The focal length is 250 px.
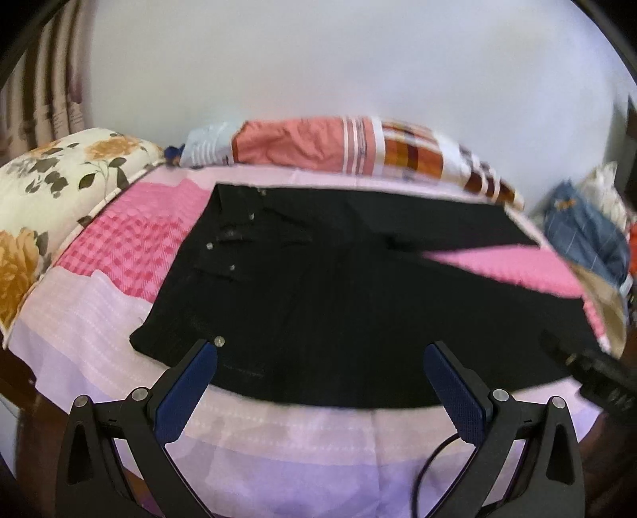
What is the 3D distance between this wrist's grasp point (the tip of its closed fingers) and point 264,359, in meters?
0.09

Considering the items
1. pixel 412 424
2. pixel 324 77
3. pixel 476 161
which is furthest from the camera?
pixel 476 161

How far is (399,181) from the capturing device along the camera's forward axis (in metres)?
0.58

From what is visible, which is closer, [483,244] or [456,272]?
[456,272]

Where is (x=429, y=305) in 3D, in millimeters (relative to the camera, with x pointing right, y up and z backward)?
(130, -42, -267)

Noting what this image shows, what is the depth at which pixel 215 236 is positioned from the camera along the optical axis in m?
0.32

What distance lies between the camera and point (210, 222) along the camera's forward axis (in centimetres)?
34.8

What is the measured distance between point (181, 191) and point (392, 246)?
40.7 centimetres

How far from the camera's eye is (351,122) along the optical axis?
1.817 ft

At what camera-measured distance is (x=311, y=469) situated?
141mm

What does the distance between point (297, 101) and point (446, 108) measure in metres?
0.45

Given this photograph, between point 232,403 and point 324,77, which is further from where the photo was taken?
point 324,77

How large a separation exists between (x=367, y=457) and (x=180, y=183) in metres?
0.55

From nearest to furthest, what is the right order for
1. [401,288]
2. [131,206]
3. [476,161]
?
[401,288]
[131,206]
[476,161]

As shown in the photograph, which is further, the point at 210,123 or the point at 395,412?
the point at 210,123

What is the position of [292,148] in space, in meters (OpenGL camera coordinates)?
(-0.065, 0.296, -0.545)

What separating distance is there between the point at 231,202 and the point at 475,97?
2.557ft

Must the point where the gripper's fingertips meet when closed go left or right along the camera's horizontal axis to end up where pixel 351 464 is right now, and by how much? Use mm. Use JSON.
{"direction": "right", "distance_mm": 26}

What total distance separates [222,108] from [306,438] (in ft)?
2.63

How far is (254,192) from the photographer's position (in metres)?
0.42

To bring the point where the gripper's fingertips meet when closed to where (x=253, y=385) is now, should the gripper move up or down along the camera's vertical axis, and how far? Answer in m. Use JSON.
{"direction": "down", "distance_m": 0.062}

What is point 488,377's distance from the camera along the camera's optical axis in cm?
20.2

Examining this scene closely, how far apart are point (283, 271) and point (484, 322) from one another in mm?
261

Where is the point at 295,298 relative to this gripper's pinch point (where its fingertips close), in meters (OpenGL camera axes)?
(-0.023, 0.007, -0.112)

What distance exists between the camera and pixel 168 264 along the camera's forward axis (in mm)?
287

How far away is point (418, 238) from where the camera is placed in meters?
0.36

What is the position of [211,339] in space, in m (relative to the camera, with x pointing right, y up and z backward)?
(-0.099, -0.064, -0.205)
